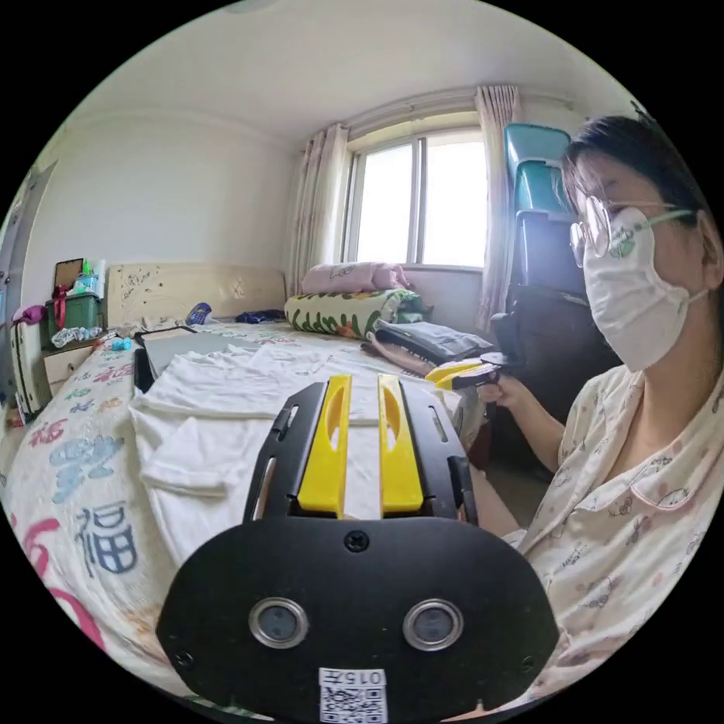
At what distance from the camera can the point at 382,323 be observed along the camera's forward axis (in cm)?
141.9

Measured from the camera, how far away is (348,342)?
5.941 feet

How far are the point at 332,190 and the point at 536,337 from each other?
344.1cm

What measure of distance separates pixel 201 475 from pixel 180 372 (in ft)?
2.194

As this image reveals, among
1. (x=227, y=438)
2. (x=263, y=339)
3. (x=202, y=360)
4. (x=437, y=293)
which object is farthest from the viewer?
(x=437, y=293)

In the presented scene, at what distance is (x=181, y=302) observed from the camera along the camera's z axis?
2477mm

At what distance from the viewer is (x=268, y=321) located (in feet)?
10.247

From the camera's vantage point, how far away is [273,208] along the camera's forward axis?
3232mm

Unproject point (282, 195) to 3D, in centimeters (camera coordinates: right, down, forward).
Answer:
(-147.8, -312.5, 325.5)

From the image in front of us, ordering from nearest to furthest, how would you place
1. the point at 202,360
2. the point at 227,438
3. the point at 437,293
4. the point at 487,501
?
the point at 227,438, the point at 487,501, the point at 202,360, the point at 437,293

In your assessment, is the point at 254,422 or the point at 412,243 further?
the point at 412,243

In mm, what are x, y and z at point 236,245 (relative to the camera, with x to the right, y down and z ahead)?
(-2083, -1958, 2987)

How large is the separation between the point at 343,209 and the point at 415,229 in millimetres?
1310

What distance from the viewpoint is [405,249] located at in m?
2.881

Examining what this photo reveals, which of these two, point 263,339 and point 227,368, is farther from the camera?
point 263,339

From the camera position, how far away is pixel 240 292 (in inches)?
127.64

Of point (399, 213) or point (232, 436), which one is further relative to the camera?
point (399, 213)

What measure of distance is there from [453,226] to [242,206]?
10.963 ft

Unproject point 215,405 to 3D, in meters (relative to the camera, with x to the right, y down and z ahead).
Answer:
(-0.425, 0.122, 0.541)

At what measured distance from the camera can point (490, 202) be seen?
1703 mm

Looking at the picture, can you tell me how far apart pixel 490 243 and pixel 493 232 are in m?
0.130

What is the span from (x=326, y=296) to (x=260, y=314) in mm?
1518

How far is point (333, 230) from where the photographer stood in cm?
309.3
